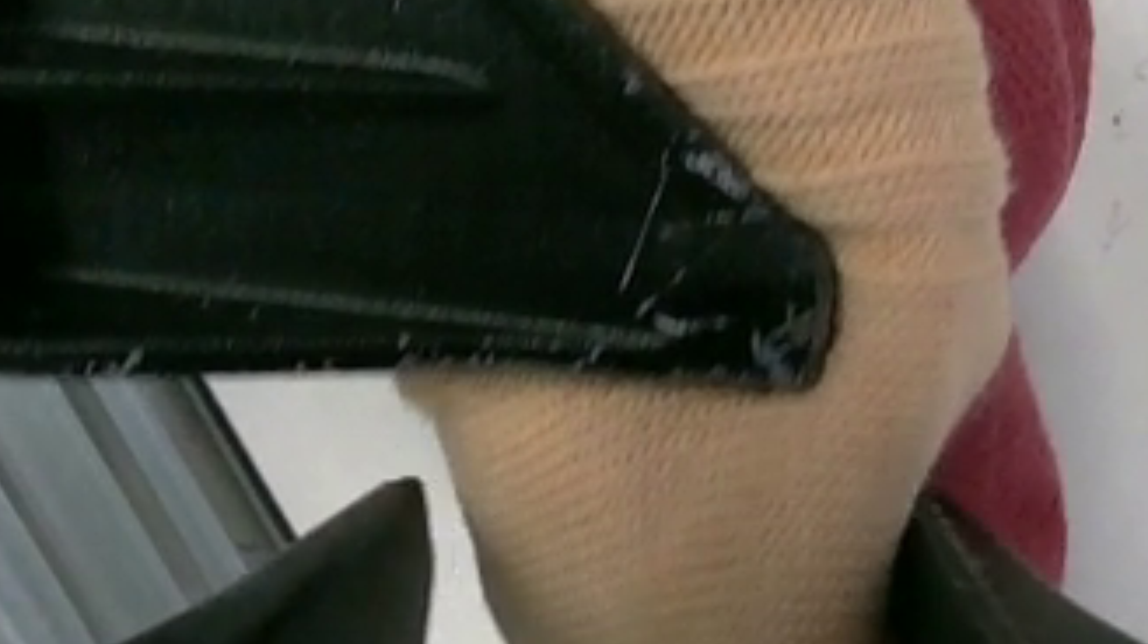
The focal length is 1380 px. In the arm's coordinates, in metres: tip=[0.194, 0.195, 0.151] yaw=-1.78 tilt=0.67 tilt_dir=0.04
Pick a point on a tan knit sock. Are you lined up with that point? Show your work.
Tan knit sock: at (687, 544)
Going straight down, the gripper lands at: (654, 513)
Error right in the picture: about 0.009 m
Error up in the picture: about 0.005 m, ignoring height (the point only appears below the landing spot because of the viewpoint)
Picture right, in the arm's axes = (cos(yaw), sin(yaw)) = (cos(-1.78), sin(-1.78)) = (-0.208, -0.978)
Picture up, in the arm's axes = (-sin(yaw), cos(yaw)) = (0.978, -0.208)
Move = error right * picture right + error up * picture up = 0.009 * (-0.208, -0.978) + 0.005 * (0.978, -0.208) = (0.003, -0.010) m
New position = tip + move = (0.194, 0.195) + (0.003, -0.010) = (0.197, 0.185) m
Distance to move = sqrt(0.003^2 + (-0.010)^2) = 0.010 m
Lined up (within 0.02 m)? 0.010 < 0.02, so yes
